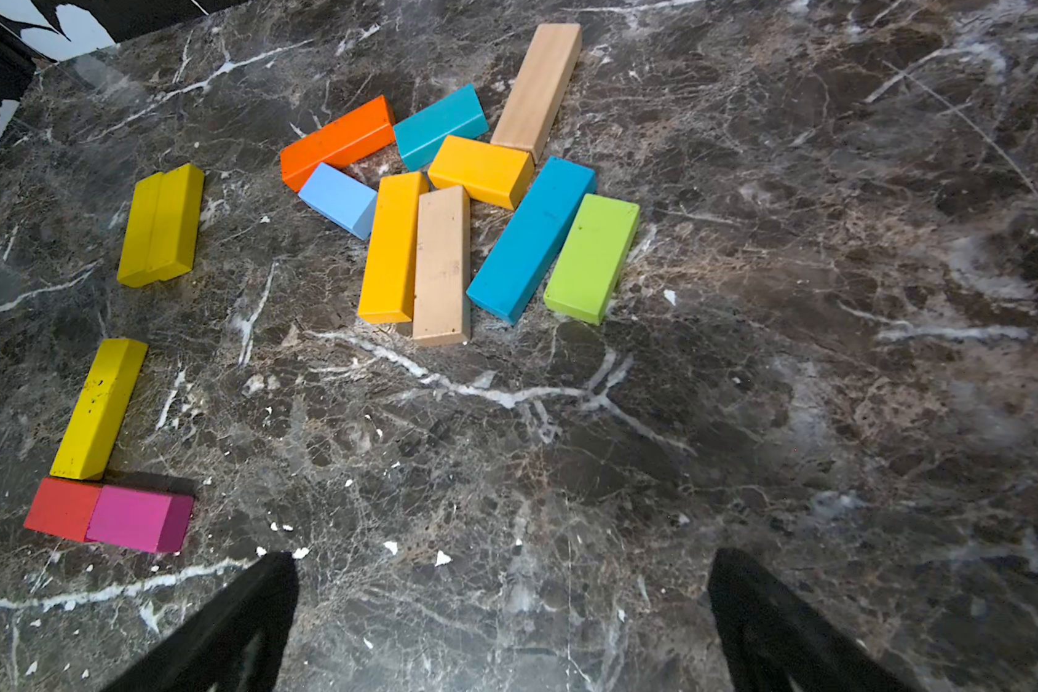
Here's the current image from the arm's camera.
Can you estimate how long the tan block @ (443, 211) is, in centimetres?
About 9.1 centimeters
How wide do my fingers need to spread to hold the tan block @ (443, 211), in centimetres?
About 3.2 centimeters
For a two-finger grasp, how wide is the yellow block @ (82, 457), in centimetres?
About 3.3 centimeters
